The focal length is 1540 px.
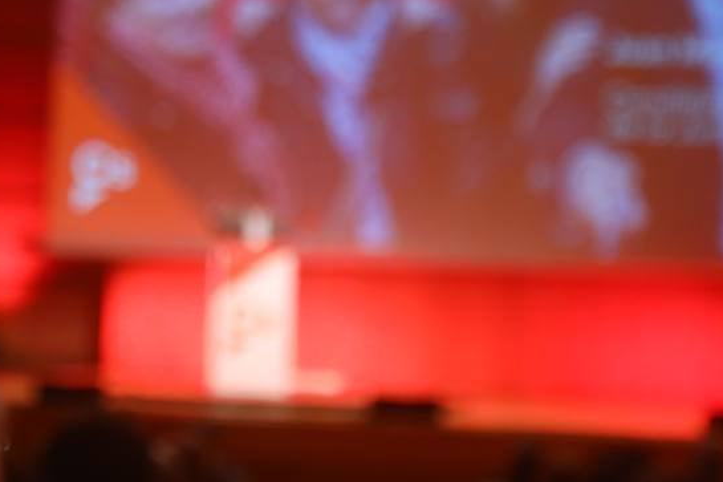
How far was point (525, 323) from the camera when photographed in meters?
9.77

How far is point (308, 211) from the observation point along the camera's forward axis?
8.72m

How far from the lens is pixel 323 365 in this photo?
9.70 m

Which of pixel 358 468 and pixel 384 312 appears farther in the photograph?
pixel 384 312

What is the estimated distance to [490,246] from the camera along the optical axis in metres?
8.76

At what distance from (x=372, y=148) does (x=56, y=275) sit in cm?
234

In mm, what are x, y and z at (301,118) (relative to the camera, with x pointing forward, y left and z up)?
(8732, 336, 689)

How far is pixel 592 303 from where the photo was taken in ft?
32.1

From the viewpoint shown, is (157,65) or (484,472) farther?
(157,65)

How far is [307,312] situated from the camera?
971cm

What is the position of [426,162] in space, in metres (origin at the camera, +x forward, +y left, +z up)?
(8.75, -0.36, 0.44)

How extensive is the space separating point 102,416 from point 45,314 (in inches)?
292

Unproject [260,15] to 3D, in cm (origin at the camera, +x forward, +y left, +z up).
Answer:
(875, 57, 129)

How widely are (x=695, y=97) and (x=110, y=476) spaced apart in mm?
6914

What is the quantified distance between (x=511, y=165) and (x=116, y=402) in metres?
2.75

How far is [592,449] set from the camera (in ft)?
23.5

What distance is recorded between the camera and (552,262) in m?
8.75

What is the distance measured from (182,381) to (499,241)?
2.15 meters

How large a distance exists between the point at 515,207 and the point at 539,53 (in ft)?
2.85

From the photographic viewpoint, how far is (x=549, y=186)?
877 cm
